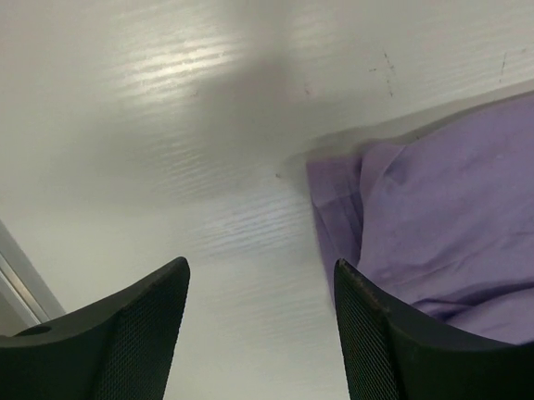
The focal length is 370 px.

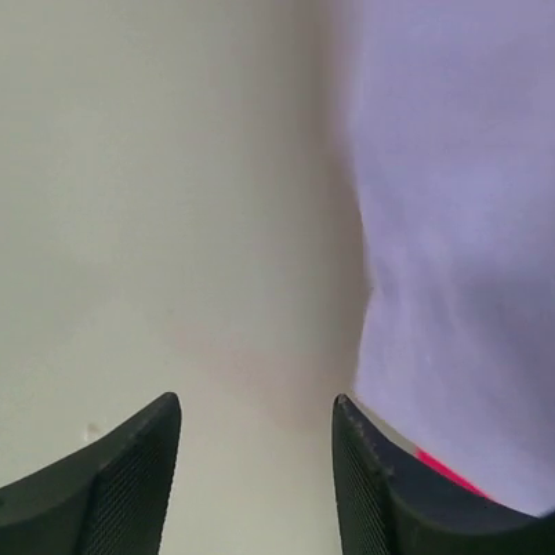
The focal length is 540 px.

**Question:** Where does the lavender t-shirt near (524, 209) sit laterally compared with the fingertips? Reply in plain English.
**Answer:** Approximately 86 mm right.

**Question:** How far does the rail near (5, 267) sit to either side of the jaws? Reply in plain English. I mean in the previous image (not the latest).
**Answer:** 151 mm left to line up with the rail near (5, 267).

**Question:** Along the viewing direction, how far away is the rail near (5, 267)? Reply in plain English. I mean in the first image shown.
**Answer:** Roughly 210 mm.

